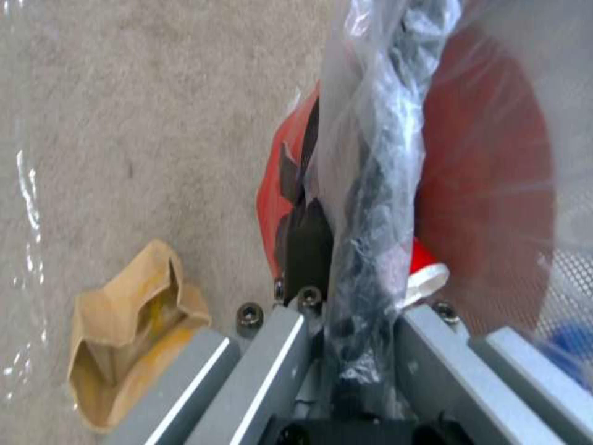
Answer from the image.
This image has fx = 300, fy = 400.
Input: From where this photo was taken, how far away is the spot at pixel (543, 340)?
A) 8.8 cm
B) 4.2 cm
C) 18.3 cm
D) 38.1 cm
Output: C) 18.3 cm
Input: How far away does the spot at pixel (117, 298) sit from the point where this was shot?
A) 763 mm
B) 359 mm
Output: B) 359 mm
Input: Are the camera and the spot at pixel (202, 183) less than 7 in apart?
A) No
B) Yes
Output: A) No
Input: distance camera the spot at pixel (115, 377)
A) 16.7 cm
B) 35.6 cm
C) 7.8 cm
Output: B) 35.6 cm
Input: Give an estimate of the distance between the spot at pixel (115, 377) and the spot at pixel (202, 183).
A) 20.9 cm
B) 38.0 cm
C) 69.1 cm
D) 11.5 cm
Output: A) 20.9 cm
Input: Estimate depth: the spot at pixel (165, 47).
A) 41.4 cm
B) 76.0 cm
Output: A) 41.4 cm
